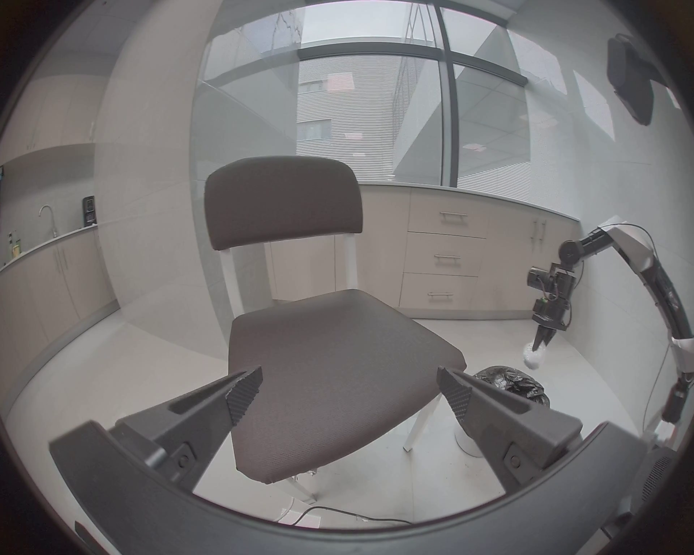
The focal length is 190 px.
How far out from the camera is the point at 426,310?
3.706ft

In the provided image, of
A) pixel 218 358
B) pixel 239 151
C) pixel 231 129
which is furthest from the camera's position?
pixel 218 358

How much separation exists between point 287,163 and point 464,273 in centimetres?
101.4

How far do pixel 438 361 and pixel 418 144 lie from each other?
5.115ft

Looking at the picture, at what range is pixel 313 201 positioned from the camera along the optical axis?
430 mm

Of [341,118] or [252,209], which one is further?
[341,118]

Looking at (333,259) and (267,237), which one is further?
(333,259)

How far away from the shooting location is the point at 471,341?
0.92 m

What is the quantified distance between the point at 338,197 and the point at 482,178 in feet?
4.49

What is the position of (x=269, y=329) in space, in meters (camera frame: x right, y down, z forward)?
(-0.159, 0.106, 0.360)

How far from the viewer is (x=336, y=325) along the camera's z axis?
377mm

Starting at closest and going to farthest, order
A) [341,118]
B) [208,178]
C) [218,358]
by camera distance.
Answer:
[208,178] → [218,358] → [341,118]

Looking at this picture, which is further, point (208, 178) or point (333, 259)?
point (333, 259)

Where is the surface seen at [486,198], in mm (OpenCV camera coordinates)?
(723, -412, 783)

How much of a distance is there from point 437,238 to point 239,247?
0.99 m

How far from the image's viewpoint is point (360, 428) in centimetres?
17.7

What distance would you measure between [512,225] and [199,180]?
1.47 metres

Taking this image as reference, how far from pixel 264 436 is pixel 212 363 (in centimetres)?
84.8

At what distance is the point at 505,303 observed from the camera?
0.98 meters

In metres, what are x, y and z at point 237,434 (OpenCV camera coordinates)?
(-0.129, 0.186, 0.160)

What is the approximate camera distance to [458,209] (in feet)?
2.73

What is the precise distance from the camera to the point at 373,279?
1.04 m

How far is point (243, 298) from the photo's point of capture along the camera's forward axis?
0.87 m
